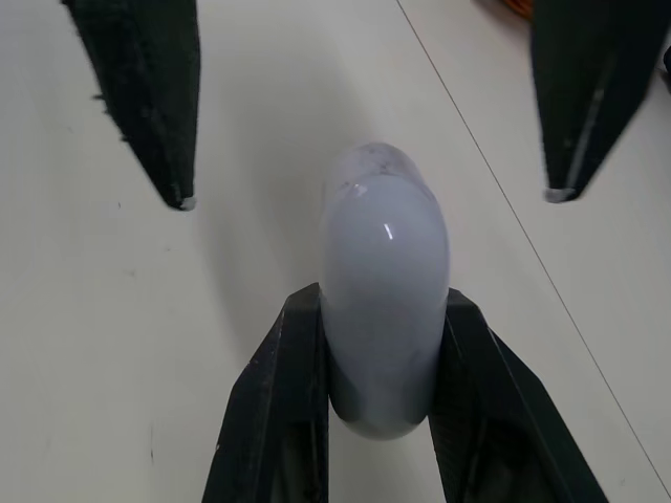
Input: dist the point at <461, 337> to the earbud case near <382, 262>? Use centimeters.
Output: 2.0 cm
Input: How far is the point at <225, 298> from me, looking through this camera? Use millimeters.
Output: 174 mm
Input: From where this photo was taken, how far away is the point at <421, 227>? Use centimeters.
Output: 6.3 cm
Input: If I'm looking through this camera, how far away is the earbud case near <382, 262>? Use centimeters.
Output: 6.1 cm
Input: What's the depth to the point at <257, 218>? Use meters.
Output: 0.192 m
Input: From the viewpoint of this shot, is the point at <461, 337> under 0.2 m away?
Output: yes
